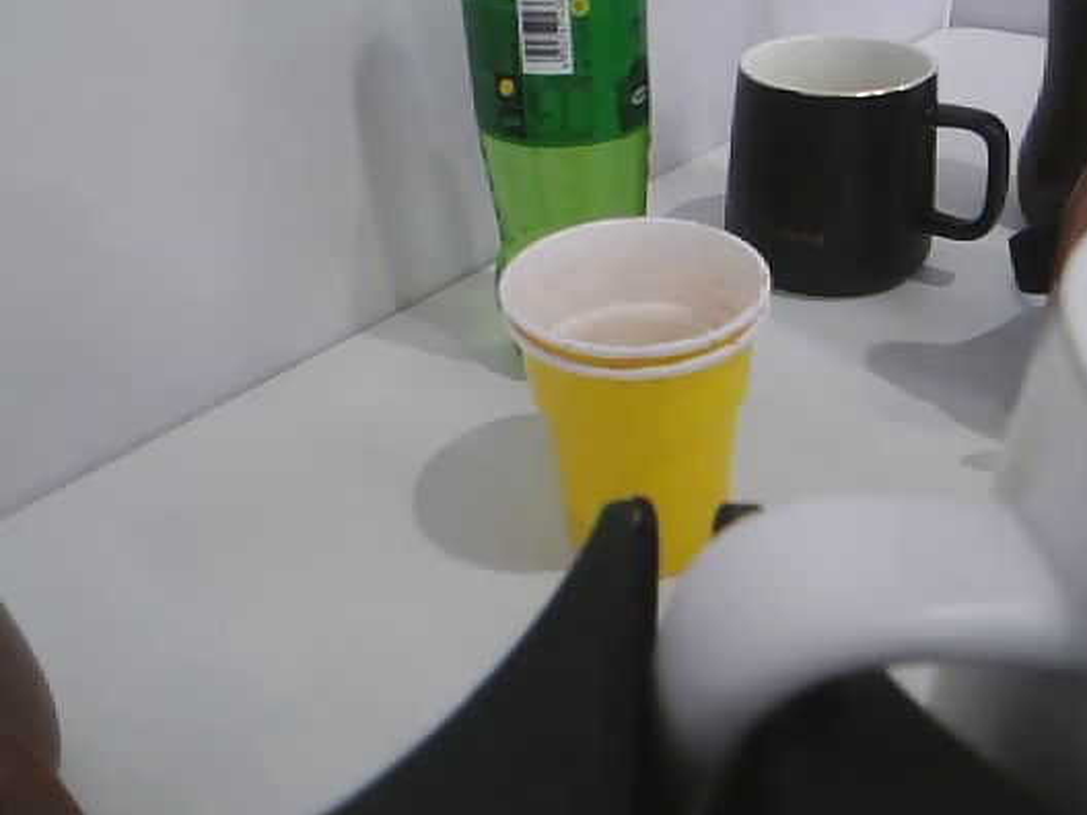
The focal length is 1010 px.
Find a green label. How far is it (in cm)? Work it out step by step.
Position in the image: (556, 25)
Edge pixels: (468, 49), (644, 36)
Size in pixels = sqrt((644 - 468)**2 + (49 - 36)**2) = 176 px
True size ~ 5.7 cm
Depth = focal length * true size / size in pixels = 1010 * 5.7 / 176 = 32.7 cm
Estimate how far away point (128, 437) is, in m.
0.345
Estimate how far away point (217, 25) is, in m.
0.329
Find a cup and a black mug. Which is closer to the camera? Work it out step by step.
Cup: at (633, 317), depth ~ 30.4 cm
Black mug: at (838, 118), depth ~ 38.9 cm
Compare the depths: 30.4 < 38.9
Closer to the camera: cup
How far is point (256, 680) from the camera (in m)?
0.262
